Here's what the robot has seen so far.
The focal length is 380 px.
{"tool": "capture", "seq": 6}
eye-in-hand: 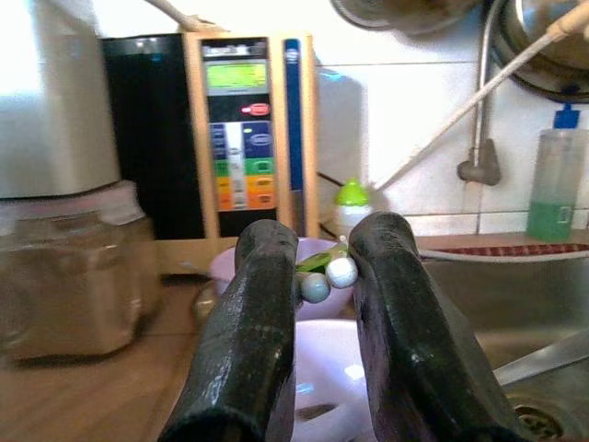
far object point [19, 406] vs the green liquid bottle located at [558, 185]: green liquid bottle located at [558, 185]
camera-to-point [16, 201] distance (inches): 11.1
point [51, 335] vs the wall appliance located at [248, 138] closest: point [51, 335]
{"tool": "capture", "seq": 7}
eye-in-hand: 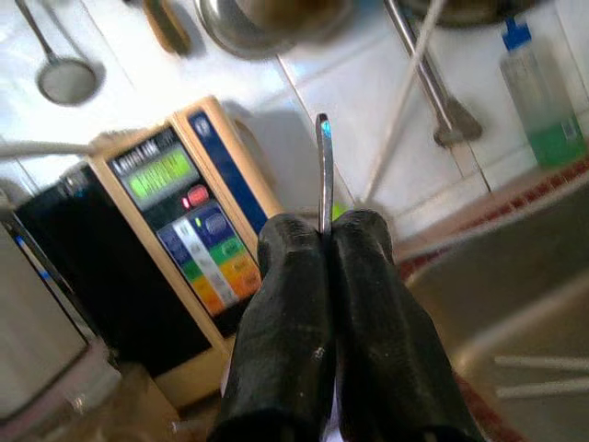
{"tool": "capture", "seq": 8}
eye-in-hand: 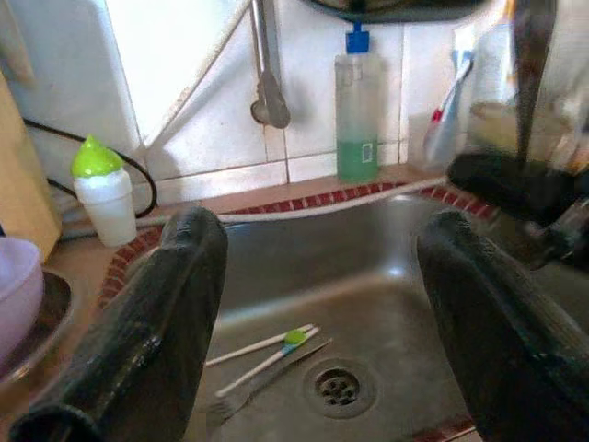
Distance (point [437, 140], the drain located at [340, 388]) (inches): 14.1
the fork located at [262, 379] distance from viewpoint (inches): 16.7
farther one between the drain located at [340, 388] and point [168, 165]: point [168, 165]
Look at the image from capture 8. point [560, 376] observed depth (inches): 2.1
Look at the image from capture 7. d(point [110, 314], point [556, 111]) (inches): 23.7
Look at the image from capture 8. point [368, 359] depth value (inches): 17.6
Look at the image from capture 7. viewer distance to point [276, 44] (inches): 19.0
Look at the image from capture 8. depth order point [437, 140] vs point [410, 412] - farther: point [437, 140]
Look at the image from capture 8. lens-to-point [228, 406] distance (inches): 15.5
